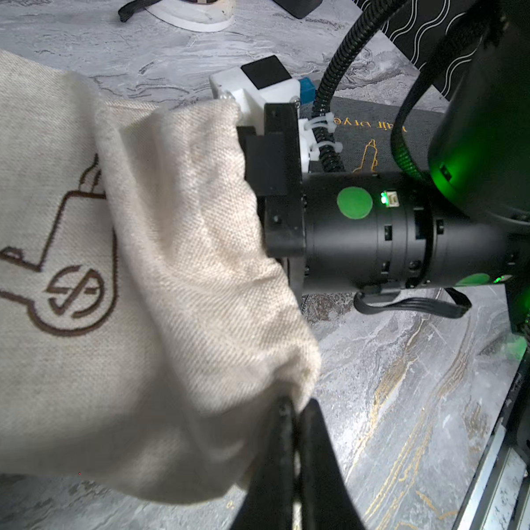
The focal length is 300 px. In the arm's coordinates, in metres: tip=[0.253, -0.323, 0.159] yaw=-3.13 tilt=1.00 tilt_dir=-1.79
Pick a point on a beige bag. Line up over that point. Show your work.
Beige bag: pixel (66, 276)
Going straight down, the gripper lands at: (233, 419)
Gap right in the picture ≈ -0.083 m
Gap up in the picture ≈ 0.043 m
Picture right, in the arm's axes = (cos(yaw), sin(yaw)) = (cos(-3.13), sin(-3.13)) = (-1.000, -0.012)
Picture up, in the arm's axes = (-sin(yaw), cos(yaw)) = (0.012, -1.000)
Move = gap right × picture right + gap up × picture up = -0.083 × (-1.000, -0.012) + 0.043 × (0.012, -1.000) = (0.084, -0.042) m
New position = tip + move = (0.253, -0.323) + (0.084, -0.042) = (0.337, -0.365) m
Length of the move = √(0.084² + (-0.042)²) = 0.094 m
Lined up to begin with (within 0.02 m)? 0.094 ≥ 0.02, so no
